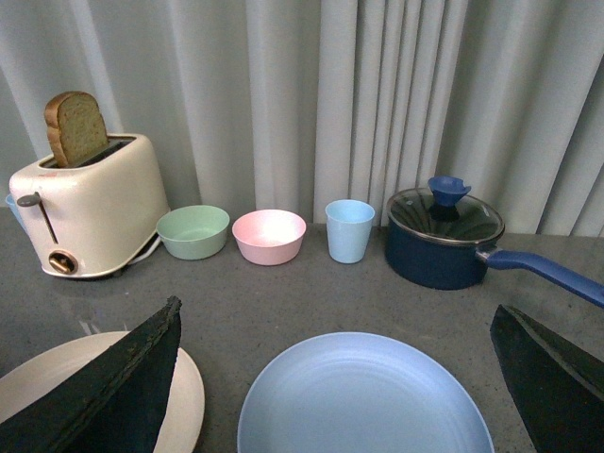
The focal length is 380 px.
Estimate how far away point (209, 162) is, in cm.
65.9
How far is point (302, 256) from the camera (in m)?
0.61
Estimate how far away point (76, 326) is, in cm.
47.4
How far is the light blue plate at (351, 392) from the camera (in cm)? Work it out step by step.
Actual size ≈ 21.3 cm
Opposite edges: (248, 392), (466, 392)
Size in the image = 466 − 248 = 218 px
Depth = focal length × actual size / size in the image = 380 × 21.3 / 218 = 37.1 cm
